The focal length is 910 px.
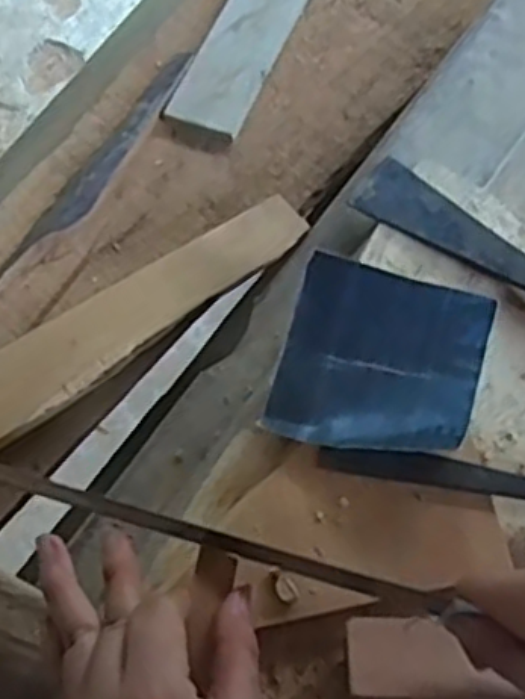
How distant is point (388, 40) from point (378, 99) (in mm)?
51

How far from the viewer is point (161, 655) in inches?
12.17

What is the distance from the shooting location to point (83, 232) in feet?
1.817

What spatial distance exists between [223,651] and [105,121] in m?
0.381

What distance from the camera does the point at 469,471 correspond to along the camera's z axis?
1.417 ft

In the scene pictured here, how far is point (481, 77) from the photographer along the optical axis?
0.562 metres

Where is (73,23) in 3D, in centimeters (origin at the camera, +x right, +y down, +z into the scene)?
(-30.3, -51.9, 147.1)

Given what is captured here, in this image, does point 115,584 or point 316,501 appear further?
point 316,501

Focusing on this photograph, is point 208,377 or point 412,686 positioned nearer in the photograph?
point 412,686

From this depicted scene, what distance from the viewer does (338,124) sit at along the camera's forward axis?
59.8 centimetres

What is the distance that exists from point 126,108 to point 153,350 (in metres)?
0.185

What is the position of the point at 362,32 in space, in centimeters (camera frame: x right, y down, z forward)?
(6.8, -21.6, 63.4)

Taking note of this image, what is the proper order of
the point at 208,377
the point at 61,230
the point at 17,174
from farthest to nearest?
the point at 17,174, the point at 61,230, the point at 208,377

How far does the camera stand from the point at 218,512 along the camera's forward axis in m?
0.443

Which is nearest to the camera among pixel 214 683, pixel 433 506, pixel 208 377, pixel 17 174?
pixel 214 683

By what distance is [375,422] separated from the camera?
438 mm

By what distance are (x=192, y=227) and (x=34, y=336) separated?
130 millimetres

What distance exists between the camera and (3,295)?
21.33 inches

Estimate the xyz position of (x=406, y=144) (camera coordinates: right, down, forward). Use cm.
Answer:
(8.5, -12.1, 54.7)

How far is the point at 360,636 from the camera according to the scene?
39.8 cm

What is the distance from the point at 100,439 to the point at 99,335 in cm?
18.7

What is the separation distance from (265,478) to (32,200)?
253 millimetres

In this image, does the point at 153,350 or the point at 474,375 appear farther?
the point at 153,350
